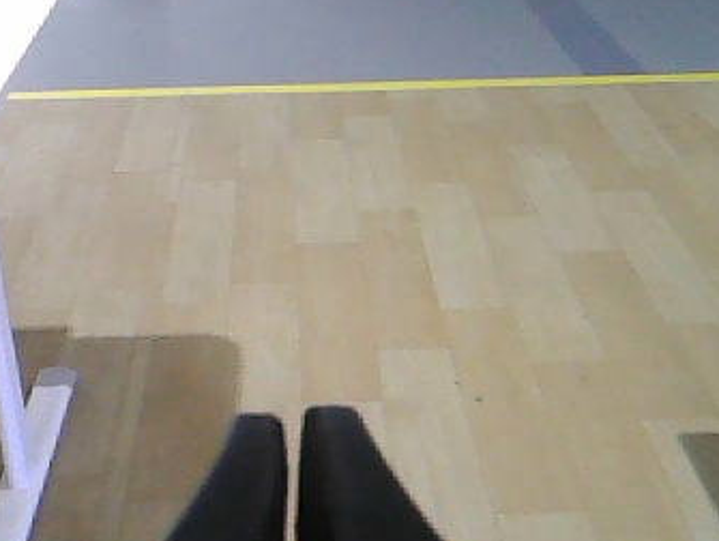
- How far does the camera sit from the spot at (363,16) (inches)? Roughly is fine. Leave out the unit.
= 128
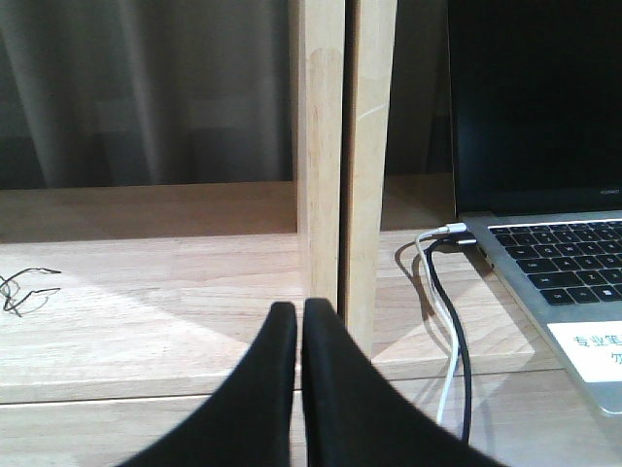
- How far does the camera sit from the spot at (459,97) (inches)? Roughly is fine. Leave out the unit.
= 18
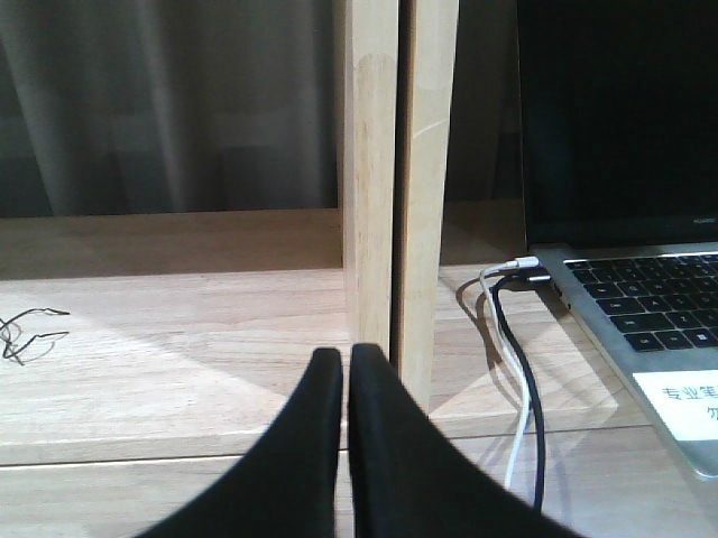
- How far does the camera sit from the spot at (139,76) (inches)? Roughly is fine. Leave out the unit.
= 23
